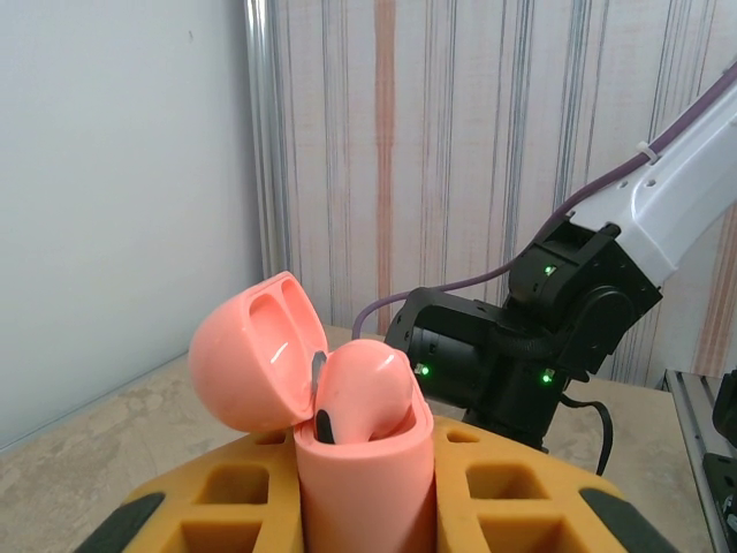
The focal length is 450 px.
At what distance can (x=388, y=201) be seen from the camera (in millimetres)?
823

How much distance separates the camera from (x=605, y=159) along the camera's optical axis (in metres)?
0.652

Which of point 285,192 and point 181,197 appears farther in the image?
point 285,192

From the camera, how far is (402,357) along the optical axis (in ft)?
0.247

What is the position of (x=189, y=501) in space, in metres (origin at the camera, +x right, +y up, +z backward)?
(-0.024, -0.031, -0.061)

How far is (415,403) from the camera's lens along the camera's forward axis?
0.072 meters

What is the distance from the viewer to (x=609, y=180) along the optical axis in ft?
1.015

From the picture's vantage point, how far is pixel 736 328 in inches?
24.76

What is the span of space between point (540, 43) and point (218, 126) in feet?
1.904

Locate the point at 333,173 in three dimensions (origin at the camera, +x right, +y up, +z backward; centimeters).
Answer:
(-5.8, 19.1, -85.9)

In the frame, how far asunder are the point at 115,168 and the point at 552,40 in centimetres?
68.1

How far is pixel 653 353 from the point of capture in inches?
26.93

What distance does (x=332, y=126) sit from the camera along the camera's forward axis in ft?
2.742

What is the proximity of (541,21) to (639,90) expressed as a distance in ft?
0.556

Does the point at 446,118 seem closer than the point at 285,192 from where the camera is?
Yes

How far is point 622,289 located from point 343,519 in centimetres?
26.9

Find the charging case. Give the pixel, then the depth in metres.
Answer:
(346, 449), 0.061 metres

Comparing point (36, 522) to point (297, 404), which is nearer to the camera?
point (297, 404)
